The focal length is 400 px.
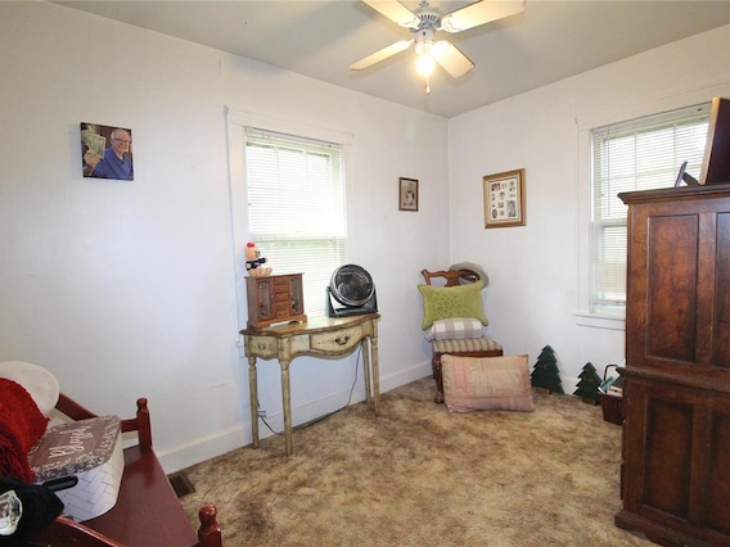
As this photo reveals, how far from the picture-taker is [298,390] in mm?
2950

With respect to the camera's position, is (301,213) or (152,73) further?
(301,213)

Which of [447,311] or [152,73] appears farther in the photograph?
[447,311]

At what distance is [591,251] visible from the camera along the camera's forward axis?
10.0 feet

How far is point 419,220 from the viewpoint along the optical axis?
376cm

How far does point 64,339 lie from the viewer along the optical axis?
2.08m

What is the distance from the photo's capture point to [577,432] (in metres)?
2.57

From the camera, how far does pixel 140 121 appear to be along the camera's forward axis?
7.43 ft

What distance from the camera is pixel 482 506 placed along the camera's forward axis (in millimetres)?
1906

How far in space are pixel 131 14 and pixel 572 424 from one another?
142 inches

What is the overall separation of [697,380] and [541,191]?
7.01 feet

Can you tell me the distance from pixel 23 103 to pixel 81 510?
185 cm

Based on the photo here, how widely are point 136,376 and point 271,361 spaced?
0.81 metres

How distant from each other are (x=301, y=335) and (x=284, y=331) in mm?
106

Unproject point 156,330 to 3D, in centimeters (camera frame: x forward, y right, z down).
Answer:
(234, -119, 33)

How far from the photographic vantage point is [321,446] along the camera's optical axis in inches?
102

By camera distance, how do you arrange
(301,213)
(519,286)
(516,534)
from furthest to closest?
1. (519,286)
2. (301,213)
3. (516,534)

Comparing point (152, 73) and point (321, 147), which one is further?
point (321, 147)

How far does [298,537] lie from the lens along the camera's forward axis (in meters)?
1.77

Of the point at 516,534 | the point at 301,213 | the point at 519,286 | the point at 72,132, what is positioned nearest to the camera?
the point at 516,534

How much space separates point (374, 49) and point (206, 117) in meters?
1.14

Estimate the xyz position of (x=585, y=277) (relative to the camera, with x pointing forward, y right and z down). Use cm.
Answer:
(308, 174, 3)

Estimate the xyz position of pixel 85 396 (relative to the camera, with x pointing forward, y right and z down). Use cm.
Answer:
(214, -146, 64)
